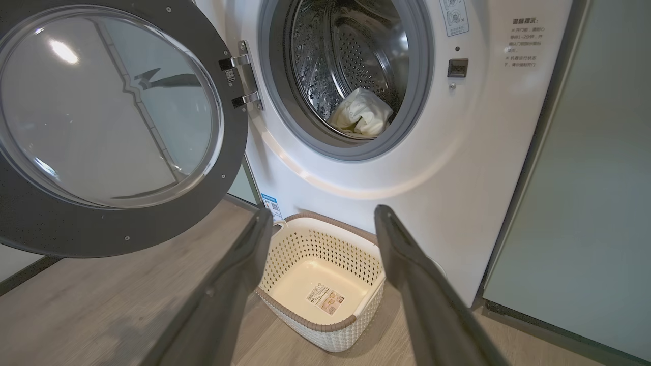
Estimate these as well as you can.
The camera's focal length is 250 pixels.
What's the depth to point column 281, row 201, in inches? 28.0in.
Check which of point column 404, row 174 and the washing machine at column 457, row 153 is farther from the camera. Point column 404, row 174.
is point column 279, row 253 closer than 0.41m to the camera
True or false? False.
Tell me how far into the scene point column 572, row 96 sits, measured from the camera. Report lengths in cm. 24.0cm.
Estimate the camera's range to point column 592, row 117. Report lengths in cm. 23.9cm.
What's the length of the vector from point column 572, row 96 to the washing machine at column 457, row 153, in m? 0.131m.
